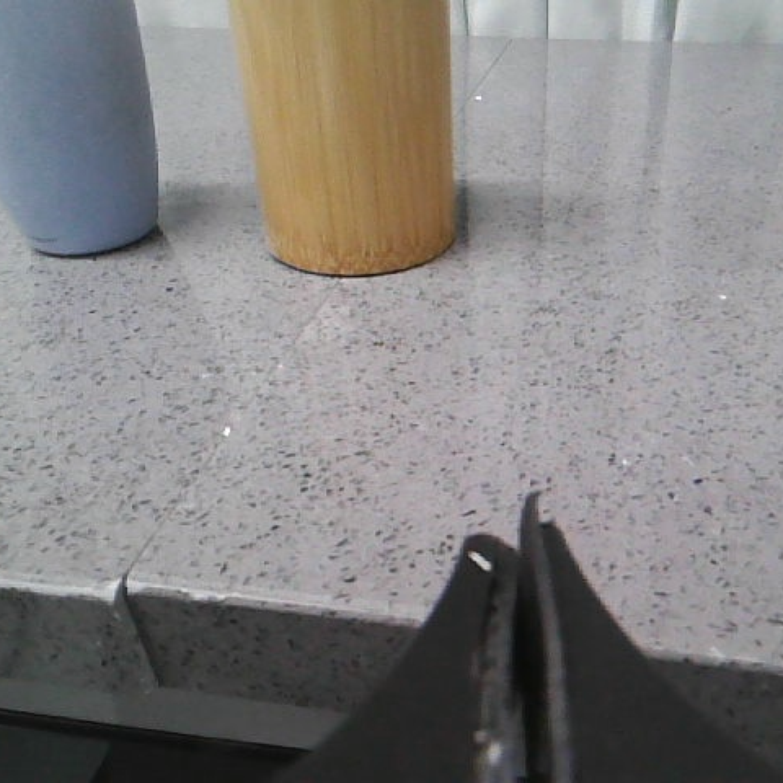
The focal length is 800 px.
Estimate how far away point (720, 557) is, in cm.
19.3
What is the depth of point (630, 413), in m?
0.241
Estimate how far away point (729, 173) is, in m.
0.416
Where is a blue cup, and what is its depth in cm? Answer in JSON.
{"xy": [69, 123], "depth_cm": 30.0}
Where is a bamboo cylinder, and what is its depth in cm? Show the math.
Position in the image: (343, 132)
Edge pixels: (251, 139), (451, 132)
Span in the image = √((451 - 251)² + (139 - 132)²) = 200 px
Physical span ≈ 7.5 cm
Depth = focal length · physical span / span in the image = 800 · 7.5 / 200 = 30.0 cm
